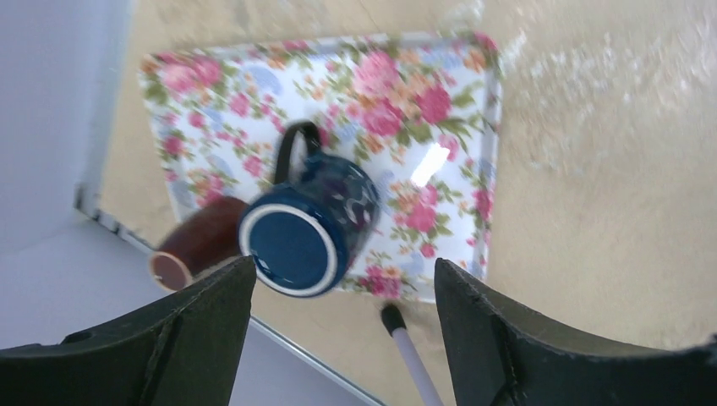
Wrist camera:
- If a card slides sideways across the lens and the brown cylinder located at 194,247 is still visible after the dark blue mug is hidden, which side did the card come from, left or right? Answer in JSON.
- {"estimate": "right"}
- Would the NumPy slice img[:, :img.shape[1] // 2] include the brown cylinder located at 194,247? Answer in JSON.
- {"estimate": "yes"}
